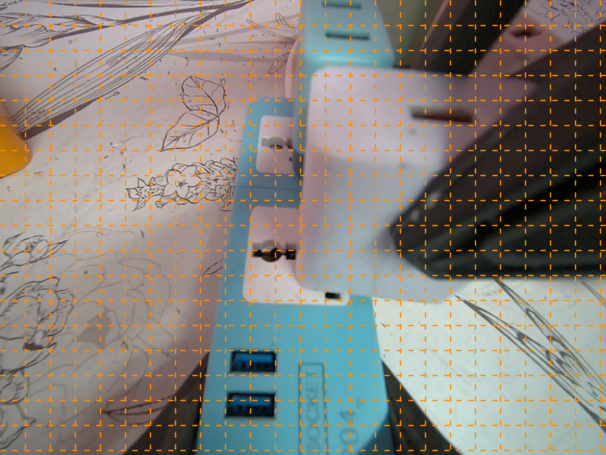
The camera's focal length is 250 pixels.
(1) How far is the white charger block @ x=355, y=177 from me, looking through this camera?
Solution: Approx. 4.8 centimetres
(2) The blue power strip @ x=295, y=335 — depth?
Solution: Approx. 7.0 centimetres
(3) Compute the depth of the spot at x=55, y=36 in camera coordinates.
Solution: Approx. 17.0 centimetres
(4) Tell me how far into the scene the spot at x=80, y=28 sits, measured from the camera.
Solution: Approx. 17.6 centimetres
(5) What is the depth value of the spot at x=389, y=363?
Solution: Approx. 10.6 centimetres
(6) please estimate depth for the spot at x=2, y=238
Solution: Approx. 10.7 centimetres
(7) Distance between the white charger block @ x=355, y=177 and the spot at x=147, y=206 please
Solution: Approx. 11.5 centimetres
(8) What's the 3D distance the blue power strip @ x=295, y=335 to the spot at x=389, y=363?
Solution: Approx. 5.7 centimetres
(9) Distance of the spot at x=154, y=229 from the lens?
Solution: Approx. 11.8 centimetres
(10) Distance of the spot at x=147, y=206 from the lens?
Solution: Approx. 12.3 centimetres
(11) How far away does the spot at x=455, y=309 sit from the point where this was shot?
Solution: Approx. 12.0 centimetres
